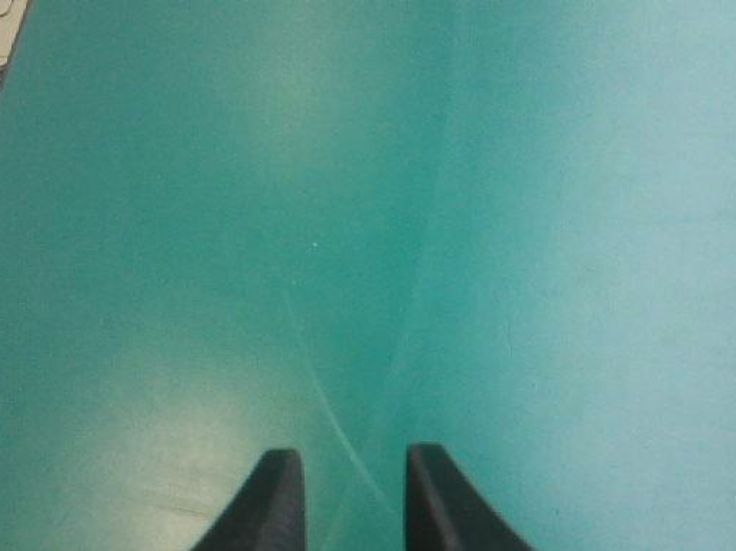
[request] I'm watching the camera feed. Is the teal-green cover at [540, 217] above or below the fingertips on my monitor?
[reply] Above.
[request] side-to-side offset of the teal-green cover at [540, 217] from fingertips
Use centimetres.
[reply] Right 6.5cm.
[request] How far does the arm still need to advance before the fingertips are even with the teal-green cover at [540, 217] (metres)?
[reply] 0.134m.
